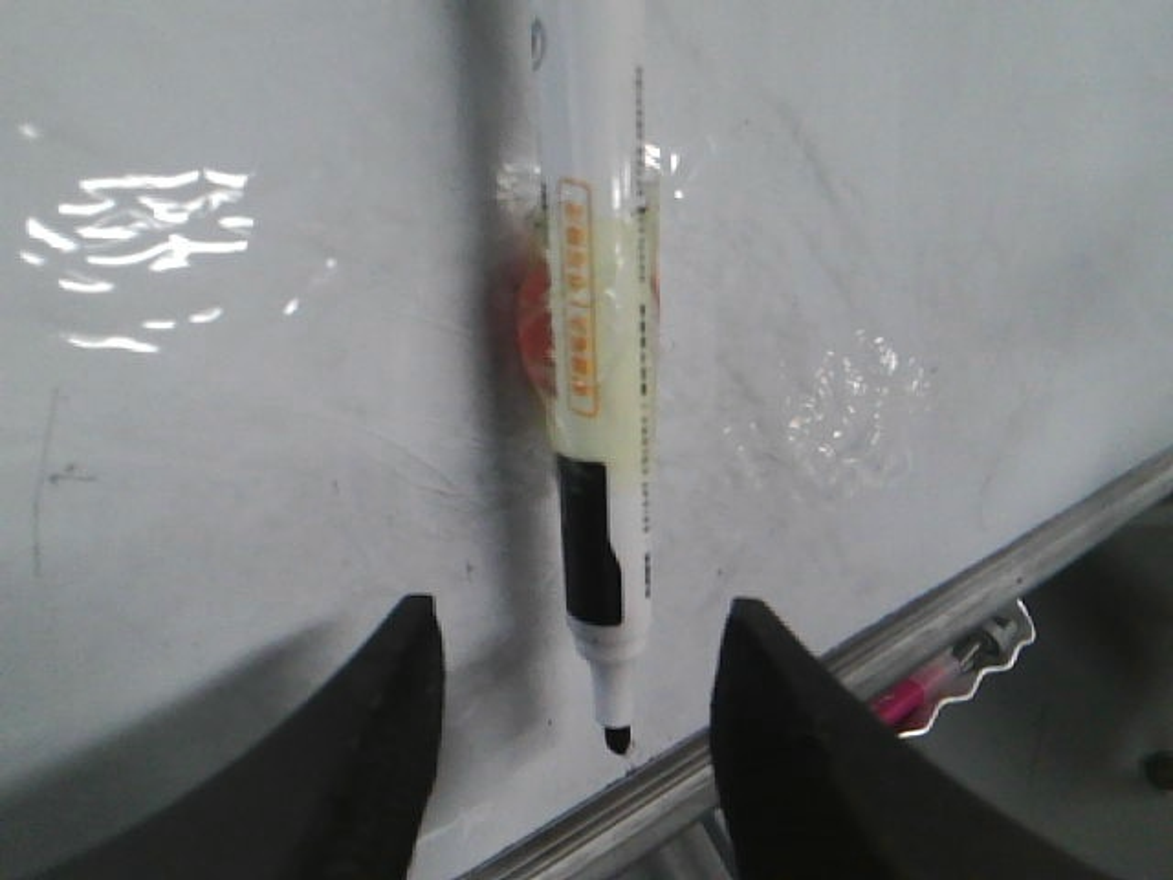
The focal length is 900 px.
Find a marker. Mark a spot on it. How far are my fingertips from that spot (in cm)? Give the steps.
Where the fingertips would meet: at (584, 660), depth ≈ 11.6 cm
Marker: at (589, 44), depth ≈ 12.0 cm
Forward = object depth - fingertip depth = 12.0 - 11.6 = 0.4 cm
Right of the fingertips ≈ 0.1 cm
Down from the fingertips ≈ -8.0 cm
Straight-line distance = sqrt(forward^2 + right^2 + down^2) = sqrt(0.4^2 + 0.1^2 + (-8.0)^2) = 8.0 cm
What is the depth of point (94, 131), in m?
0.109
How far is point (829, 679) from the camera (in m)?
0.091
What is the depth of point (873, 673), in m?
0.252
